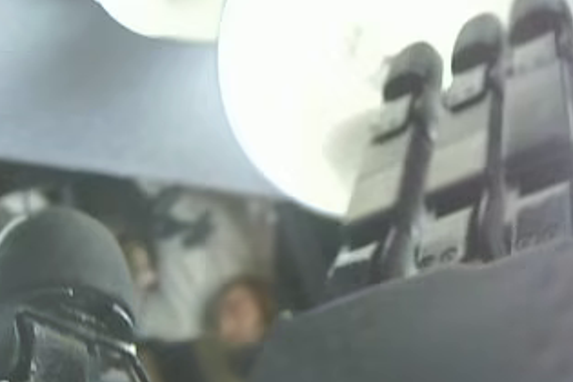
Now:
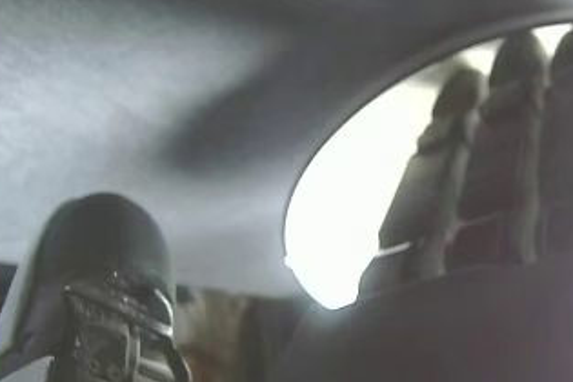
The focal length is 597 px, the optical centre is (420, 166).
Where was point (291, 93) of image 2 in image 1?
out of view
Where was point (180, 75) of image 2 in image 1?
out of view
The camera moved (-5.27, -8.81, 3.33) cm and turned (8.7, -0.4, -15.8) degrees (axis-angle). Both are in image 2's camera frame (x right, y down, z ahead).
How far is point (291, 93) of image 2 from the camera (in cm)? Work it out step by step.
In image 1: out of view, so can't triangulate
Depth ≈ 20.2 cm
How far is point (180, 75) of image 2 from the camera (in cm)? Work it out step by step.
In image 1: out of view, so can't triangulate
Depth ≈ 17.5 cm
